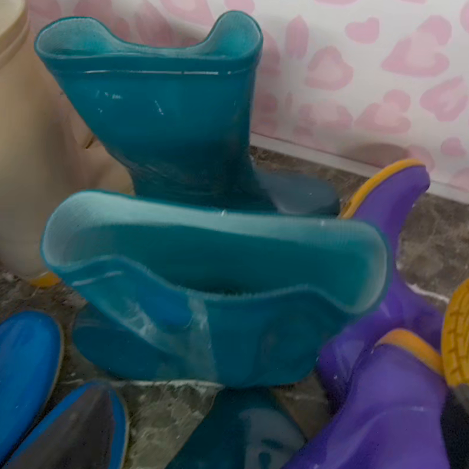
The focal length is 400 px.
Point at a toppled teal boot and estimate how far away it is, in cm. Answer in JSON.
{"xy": [218, 330], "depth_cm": 20.4}
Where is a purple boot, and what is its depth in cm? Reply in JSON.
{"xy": [383, 199], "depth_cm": 44.2}
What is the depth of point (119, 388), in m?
0.402
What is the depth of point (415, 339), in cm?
37.2
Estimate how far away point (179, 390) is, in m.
0.405
